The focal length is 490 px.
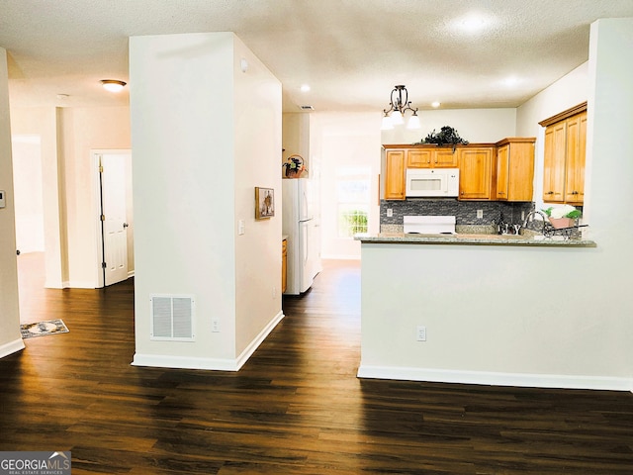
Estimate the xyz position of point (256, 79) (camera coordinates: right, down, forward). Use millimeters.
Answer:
(-549, -1448, 4477)

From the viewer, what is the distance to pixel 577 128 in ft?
14.8

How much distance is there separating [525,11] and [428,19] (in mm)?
664

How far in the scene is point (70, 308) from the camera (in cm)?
612

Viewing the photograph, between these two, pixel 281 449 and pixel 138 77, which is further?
pixel 138 77

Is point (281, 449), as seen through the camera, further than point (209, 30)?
No

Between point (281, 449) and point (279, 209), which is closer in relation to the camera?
point (281, 449)

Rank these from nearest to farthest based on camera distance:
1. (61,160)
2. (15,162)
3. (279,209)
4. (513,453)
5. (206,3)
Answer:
(513,453), (206,3), (279,209), (61,160), (15,162)

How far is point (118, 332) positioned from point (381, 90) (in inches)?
158

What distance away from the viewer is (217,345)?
4.05m

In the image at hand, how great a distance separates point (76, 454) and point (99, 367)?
1469mm

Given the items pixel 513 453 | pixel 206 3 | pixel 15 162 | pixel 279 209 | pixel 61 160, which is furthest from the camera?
pixel 15 162

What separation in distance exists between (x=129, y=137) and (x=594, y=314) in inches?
252

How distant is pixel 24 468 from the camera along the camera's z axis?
8.30ft

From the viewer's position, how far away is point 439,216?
288 inches

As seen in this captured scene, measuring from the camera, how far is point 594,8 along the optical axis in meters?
3.35

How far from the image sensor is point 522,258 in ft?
11.9

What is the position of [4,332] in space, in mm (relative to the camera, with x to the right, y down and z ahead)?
(-2814, 852, 4398)

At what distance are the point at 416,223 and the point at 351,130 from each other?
315cm

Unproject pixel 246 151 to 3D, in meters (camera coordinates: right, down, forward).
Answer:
(-0.60, -0.74, 4.23)

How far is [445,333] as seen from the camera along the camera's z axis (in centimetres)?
376

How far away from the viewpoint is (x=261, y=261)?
4.86 meters

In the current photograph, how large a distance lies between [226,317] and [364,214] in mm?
7343
